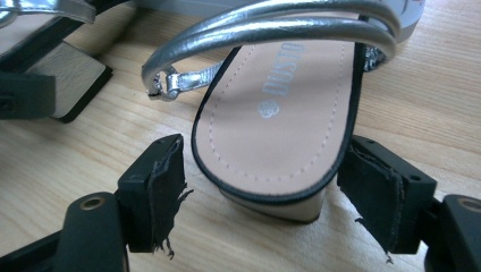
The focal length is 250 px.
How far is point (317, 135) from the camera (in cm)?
7.8
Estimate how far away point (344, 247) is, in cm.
10.7
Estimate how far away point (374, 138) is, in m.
0.127
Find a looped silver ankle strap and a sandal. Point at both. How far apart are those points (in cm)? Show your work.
Looped silver ankle strap: at (254, 24), depth ≈ 6.4 cm
Sandal: at (276, 117), depth ≈ 8.4 cm
Offset in the image plane ≈ 2.4 cm
Depth offset = 8.4 - 6.4 = 2.0 cm
Total distance = sqrt(offset in the image plane^2 + depth offset^2) = sqrt(2.4^2 + 2.0^2) = 3.1 cm
